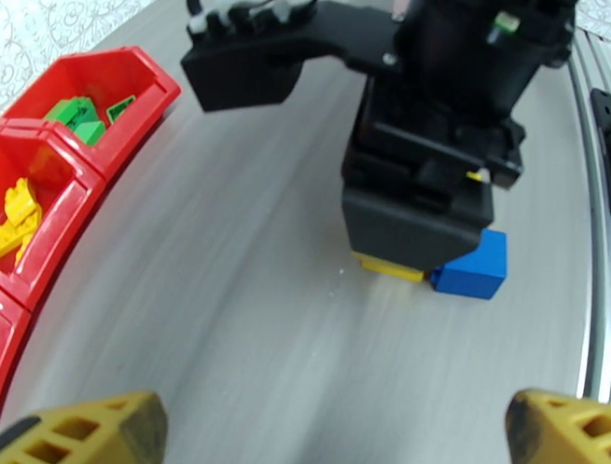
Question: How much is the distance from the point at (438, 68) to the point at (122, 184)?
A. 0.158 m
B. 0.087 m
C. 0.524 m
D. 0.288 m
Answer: D

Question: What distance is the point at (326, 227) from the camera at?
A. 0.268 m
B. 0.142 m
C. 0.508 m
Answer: A

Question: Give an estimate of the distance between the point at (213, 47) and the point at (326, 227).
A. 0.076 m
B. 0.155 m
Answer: B

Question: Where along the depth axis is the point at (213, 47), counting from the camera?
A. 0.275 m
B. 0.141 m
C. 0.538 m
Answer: B

